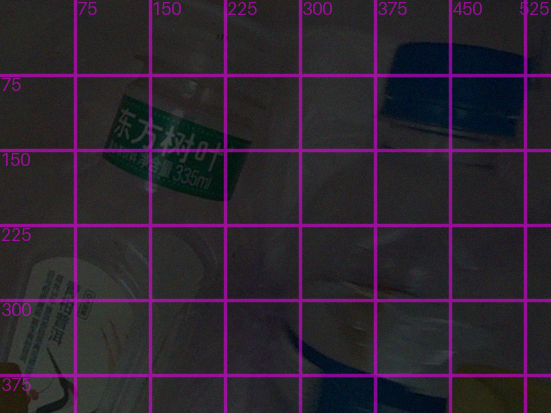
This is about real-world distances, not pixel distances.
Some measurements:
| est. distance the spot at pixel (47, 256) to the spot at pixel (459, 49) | 11.7 centimetres |
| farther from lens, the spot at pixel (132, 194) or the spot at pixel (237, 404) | The spot at pixel (237, 404) |
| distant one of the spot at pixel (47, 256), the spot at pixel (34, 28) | The spot at pixel (34, 28) |
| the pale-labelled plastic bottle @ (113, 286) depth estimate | 12.7 centimetres |
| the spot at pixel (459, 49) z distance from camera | 12.0 centimetres |
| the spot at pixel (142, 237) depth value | 13.5 centimetres |
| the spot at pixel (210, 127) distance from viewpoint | 13.5 centimetres |
